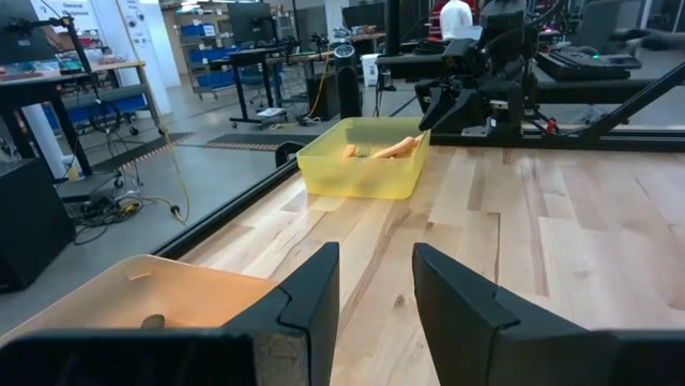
- left shift needed to align gripper with the yellow tray at (x=338, y=176)? Return a boolean.
- True
- If the gripper moves 80 cm in the direction it points, is it still short of the yellow tray at (x=338, y=176), or not? Return a boolean.
- False
